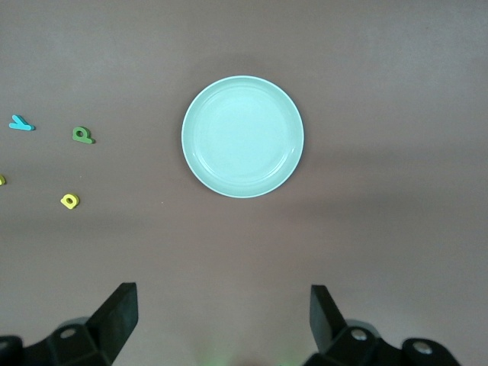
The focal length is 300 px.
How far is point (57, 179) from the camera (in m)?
0.516
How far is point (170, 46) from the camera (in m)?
0.459
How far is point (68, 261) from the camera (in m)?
0.562
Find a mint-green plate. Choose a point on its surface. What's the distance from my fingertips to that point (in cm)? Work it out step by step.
Where the fingertips would meet: at (226, 291), depth ≈ 16.4 cm
Mint-green plate: at (242, 129), depth ≈ 49.4 cm
Ahead = object depth − fingertip depth = 49.4 − 16.4 = 33.0 cm
Right of the fingertips ≈ 0.6 cm
Down from the fingertips ≈ -15.2 cm
Straight-line distance = √(ahead² + right² + down²) = √(33.0² + 0.6² + (-15.2)²) = 36.3 cm
